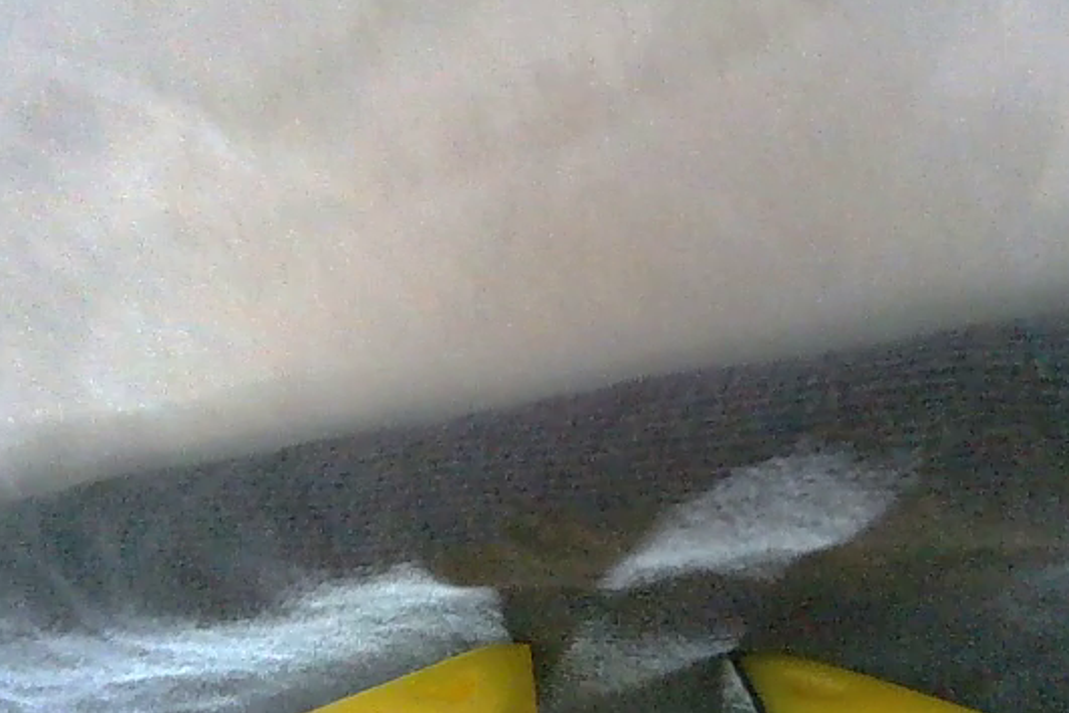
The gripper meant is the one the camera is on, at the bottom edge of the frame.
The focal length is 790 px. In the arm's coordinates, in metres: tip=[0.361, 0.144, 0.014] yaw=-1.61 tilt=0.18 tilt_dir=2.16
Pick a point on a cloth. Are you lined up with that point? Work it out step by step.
Cloth: at (951, 444)
Where the gripper would land: (632, 675)
Offset right in the picture ≈ 0.029 m
Offset up in the picture ≈ 0.037 m
Picture right, in the arm's axes = (cos(yaw), sin(yaw)) = (cos(-1.61), sin(-1.61)) = (-0.039, -0.999)
Picture up, in the arm's axes = (-sin(yaw), cos(yaw)) = (0.999, -0.039)
Move = offset right · picture right + offset up · picture up = 0.029 · (-0.039, -0.999) + 0.037 · (0.999, -0.039) = (0.036, -0.030) m
New position = tip + move = (0.361, 0.144) + (0.036, -0.030) = (0.397, 0.114) m
Length of the move = √(0.036² + (-0.030)²) = 0.047 m
Lined up (within 0.02 m)? 0.047 ≥ 0.02, so no
